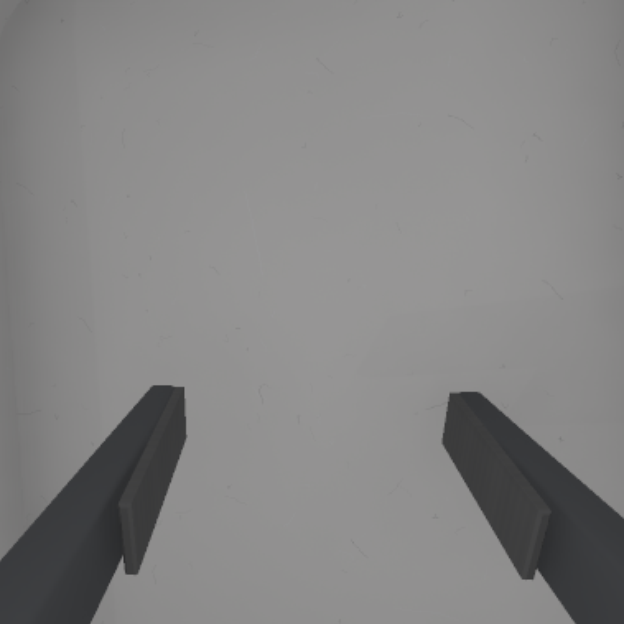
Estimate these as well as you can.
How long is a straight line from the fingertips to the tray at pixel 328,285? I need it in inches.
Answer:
around 1.5 inches
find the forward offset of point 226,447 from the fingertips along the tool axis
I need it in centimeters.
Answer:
around 1.9 centimeters
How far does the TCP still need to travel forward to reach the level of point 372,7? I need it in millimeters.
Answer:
around 46 millimeters
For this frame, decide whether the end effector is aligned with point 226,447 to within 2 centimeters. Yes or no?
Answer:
no
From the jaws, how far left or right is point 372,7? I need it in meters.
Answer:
0.017 meters to the right
